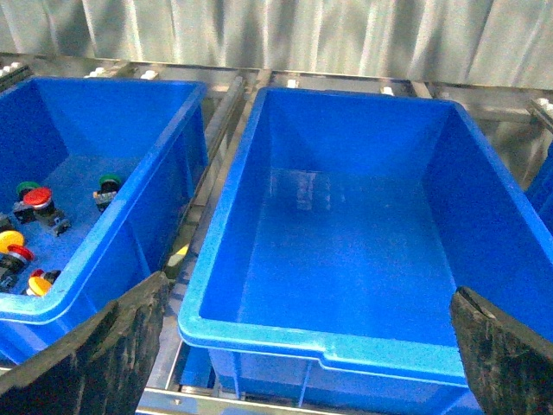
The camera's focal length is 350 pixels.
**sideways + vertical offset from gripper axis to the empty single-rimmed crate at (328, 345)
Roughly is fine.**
right 0.03 metres and down 0.14 metres

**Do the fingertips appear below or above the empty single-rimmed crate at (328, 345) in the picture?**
above

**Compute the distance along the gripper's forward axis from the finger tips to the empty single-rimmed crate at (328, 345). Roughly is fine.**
0.09 metres

